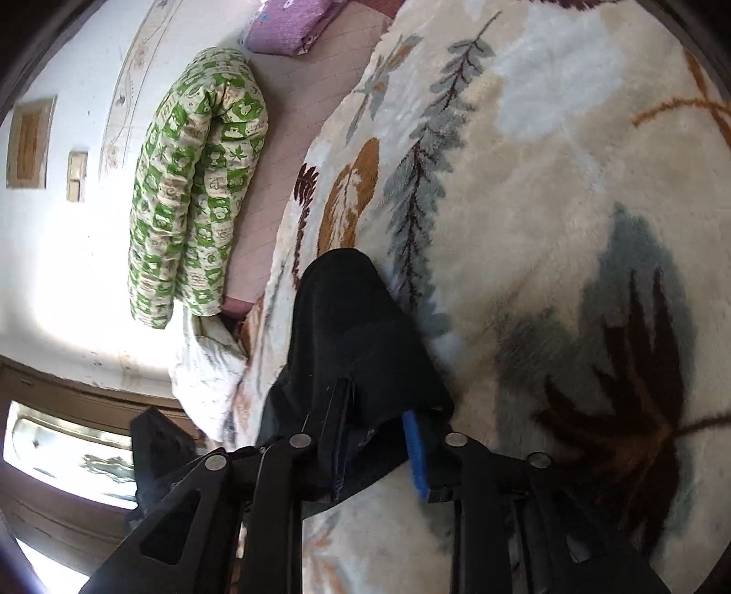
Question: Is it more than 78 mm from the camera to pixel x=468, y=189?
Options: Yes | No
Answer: Yes

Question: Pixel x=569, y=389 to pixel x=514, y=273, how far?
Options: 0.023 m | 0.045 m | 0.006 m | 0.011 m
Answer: 0.045 m

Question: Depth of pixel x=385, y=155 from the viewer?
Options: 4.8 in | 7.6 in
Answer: 7.6 in

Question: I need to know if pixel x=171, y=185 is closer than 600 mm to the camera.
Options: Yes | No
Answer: Yes

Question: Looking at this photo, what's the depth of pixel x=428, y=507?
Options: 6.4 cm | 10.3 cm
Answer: 10.3 cm

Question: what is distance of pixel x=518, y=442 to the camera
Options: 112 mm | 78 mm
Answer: 78 mm

